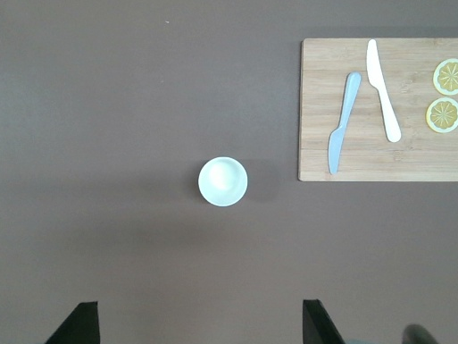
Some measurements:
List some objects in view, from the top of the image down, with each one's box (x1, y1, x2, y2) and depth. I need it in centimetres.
- white knife: [366, 39, 402, 142]; 57.6 cm
- light blue knife: [329, 71, 362, 174]; 57.4 cm
- white cup: [198, 157, 247, 206]; 58.4 cm

